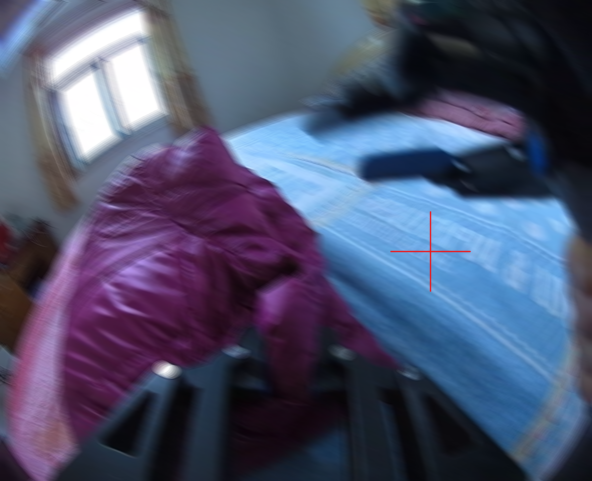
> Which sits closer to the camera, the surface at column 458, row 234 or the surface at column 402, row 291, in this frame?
The surface at column 402, row 291 is nearer.
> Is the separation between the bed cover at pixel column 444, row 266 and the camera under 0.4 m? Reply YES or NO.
YES
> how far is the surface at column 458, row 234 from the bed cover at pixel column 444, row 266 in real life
About 0.058 m apart.
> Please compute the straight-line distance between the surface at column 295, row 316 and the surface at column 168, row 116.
About 2.056 m, straight-line.
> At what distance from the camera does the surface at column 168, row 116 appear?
Estimated at 1.454 m.
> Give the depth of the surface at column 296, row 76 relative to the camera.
About 1.638 m from the camera.
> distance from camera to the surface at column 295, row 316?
I'd estimate 0.086 m.
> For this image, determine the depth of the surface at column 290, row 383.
It's 0.076 m away.
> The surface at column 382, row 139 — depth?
Estimated at 0.468 m.
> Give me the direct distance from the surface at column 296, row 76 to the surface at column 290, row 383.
Looks like 2.291 m.
